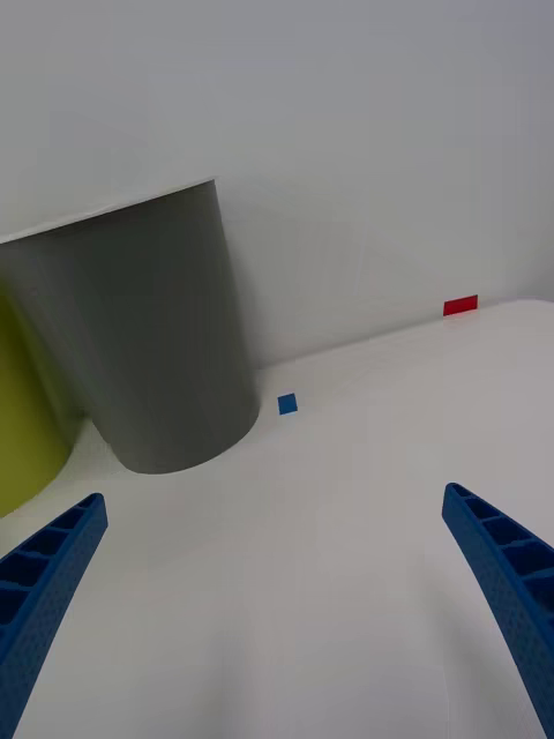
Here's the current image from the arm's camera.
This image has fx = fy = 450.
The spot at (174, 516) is 0.000 m above the table.
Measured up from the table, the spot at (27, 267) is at 0.206 m.
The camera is 0.235 m above the table.
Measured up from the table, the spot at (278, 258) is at 0.126 m.
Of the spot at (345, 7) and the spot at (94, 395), the spot at (345, 7) is higher.
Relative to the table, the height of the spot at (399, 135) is 0.218 m.
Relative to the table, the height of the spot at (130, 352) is 0.124 m.
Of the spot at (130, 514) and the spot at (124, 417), the spot at (130, 514) is lower.
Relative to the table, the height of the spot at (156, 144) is 0.270 m.
